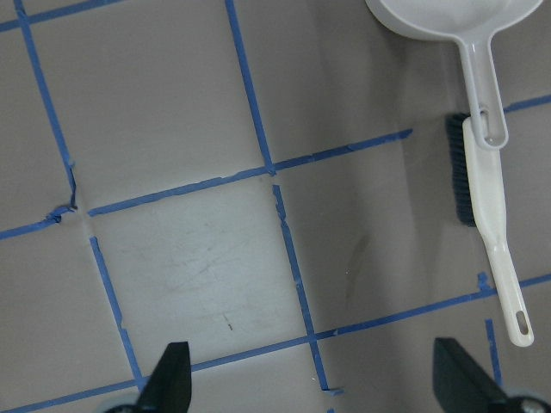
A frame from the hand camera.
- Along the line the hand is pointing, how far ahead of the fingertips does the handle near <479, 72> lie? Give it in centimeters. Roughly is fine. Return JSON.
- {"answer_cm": 30}
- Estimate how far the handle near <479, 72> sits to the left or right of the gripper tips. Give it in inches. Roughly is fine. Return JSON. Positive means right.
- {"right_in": 8}
